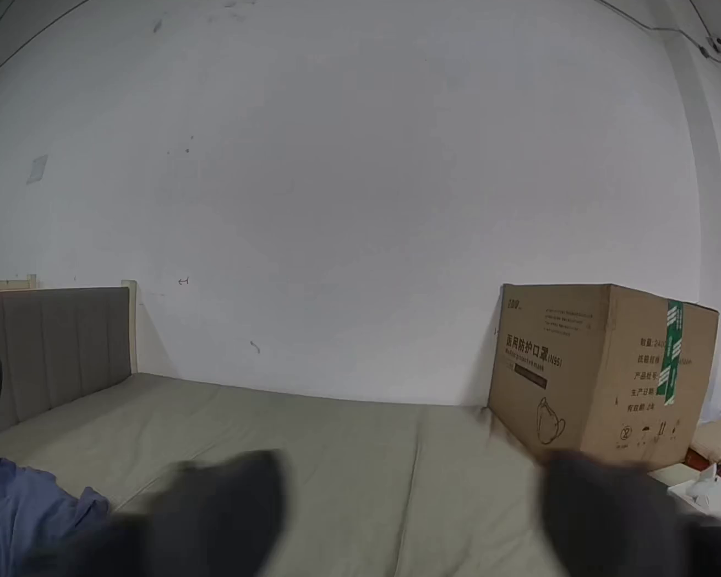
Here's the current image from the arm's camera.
The sheet at (x=369, y=468) lies at roughly 64 centimeters from the camera.
The surface at (x=190, y=207) is at a depth of 114 centimeters.
Between the surface at (x=352, y=92) and the surface at (x=671, y=457), the one that comes first in depth is the surface at (x=671, y=457).
The depth of the surface at (x=557, y=171) is 109 centimeters.
In this image, the depth of the surface at (x=344, y=93) is roughly 113 centimeters.
From the lens, the surface at (x=388, y=148) is about 112 centimeters away.
Measured from the camera, the surface at (x=458, y=175) is 111 centimeters away.
